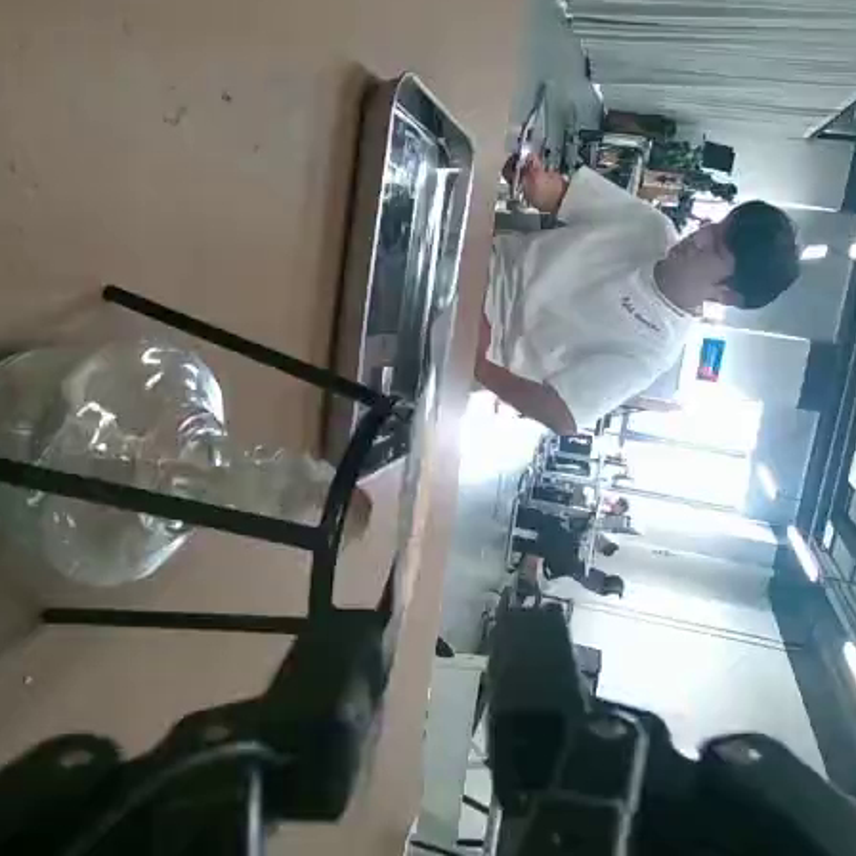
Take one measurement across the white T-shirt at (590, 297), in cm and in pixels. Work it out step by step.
Real size ≈ 49.7 cm
Endpoints: (503, 235), (676, 358)
Size in pixels = sqrt((676 - 503)^2 + (358 - 235)^2) = 212 px
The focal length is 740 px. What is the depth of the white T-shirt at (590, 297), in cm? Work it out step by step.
Depth = focal length * real size / size in pixels = 740 * 49.7 / 212 = 173.5 cm
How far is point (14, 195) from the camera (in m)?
0.219
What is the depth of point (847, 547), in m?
5.555
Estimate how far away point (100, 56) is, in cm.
24.2
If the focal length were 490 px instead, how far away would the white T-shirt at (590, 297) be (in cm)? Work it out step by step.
Depth = focal length * real size / size in pixels = 490 * 49.7 / 212 = 114.9 cm
